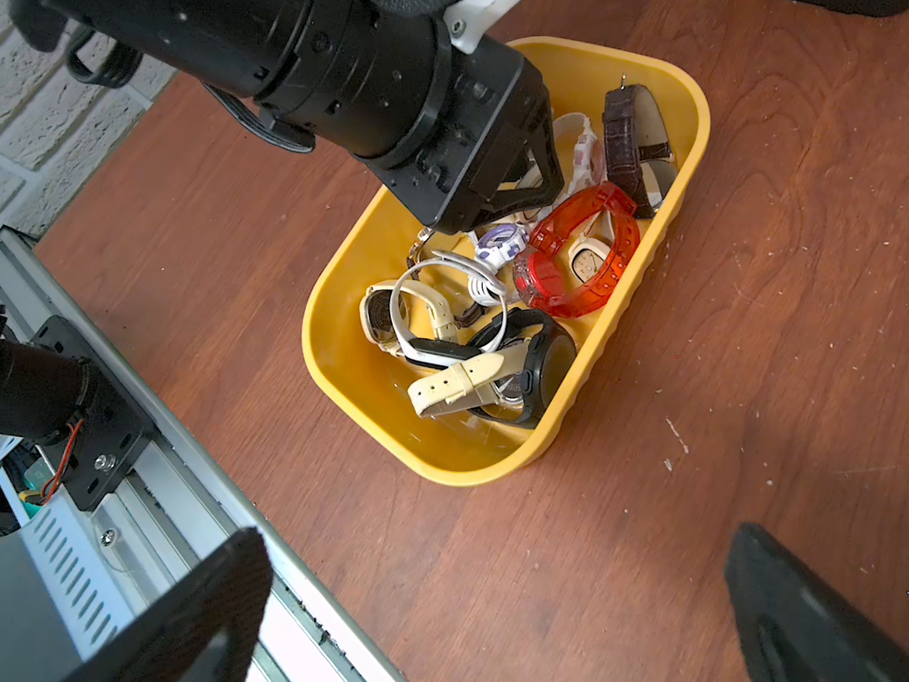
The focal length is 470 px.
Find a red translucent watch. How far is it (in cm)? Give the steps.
Position in the image: (538, 277)
Edges: (541, 309), (621, 190)
Span in the image = √((621 - 541)² + (309 - 190)²) = 143 px
Physical span ≈ 7.8 cm
Depth = focal length · physical span / span in the image = 470 · 7.8 / 143 = 25.6 cm
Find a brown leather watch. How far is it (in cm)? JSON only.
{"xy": [631, 118], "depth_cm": 25.7}
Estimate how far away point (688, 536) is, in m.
0.231
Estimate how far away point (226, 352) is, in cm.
36.5
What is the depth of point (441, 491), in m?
0.276
